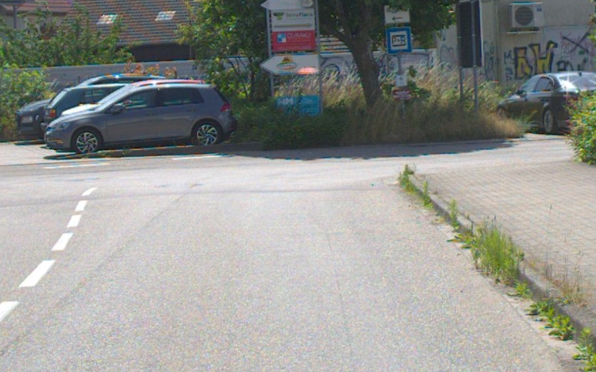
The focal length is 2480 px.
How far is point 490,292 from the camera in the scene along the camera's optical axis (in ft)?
58.3

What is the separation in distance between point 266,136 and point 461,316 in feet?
128

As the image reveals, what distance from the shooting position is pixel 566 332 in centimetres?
1481

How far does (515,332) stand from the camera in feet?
49.2

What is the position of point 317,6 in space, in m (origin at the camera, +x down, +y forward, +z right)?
(-4.02, 55.82, 0.44)

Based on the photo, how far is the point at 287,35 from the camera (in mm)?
57426

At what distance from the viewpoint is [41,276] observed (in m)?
20.4

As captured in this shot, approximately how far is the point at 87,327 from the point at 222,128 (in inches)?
1508

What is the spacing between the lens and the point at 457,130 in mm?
55499

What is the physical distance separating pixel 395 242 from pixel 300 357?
31.1 feet

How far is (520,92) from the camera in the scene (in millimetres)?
57054

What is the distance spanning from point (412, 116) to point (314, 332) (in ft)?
133

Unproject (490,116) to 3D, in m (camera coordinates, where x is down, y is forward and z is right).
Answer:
(-1.55, 55.86, 4.34)

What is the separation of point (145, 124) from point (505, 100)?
849cm

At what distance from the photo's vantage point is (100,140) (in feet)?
177

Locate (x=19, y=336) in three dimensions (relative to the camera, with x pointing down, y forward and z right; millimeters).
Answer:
(938, 15630, -1753)

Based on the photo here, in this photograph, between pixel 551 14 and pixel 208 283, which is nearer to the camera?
pixel 208 283

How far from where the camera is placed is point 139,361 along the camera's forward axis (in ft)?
45.7

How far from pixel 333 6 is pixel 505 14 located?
9.84 m
